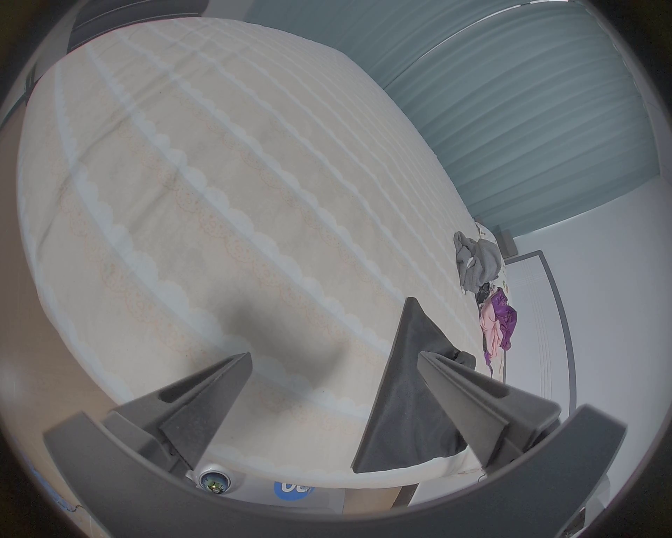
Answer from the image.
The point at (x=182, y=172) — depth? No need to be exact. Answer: 11 cm
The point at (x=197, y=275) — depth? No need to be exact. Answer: 11 cm
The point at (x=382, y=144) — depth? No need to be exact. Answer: 38 cm
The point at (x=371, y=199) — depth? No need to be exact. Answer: 27 cm
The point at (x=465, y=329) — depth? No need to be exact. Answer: 40 cm
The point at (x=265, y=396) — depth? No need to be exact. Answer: 11 cm
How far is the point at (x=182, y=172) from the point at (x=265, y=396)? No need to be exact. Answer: 19 cm
